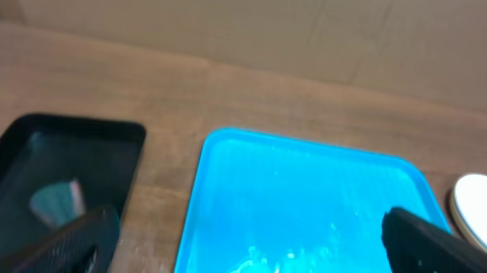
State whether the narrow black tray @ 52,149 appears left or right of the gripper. left
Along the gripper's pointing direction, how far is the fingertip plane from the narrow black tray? 0.281 m
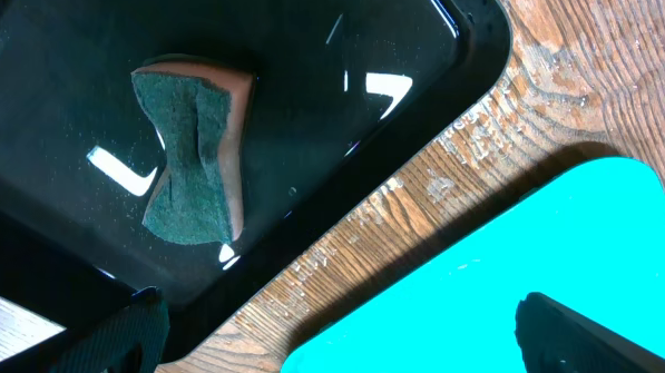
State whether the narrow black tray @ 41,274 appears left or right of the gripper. left
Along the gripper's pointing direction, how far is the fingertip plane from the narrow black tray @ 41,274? 0.089 m
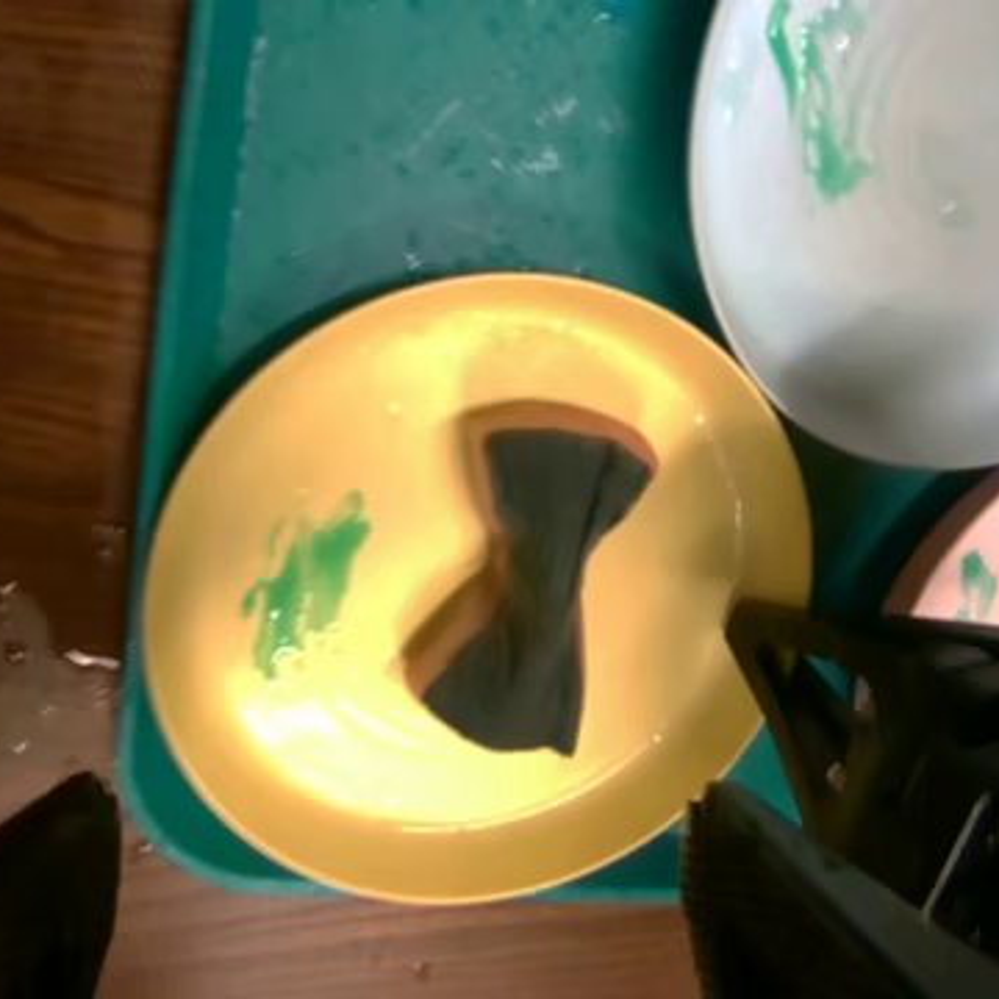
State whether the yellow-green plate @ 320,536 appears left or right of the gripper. left
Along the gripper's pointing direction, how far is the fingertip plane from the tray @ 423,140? 0.171 m
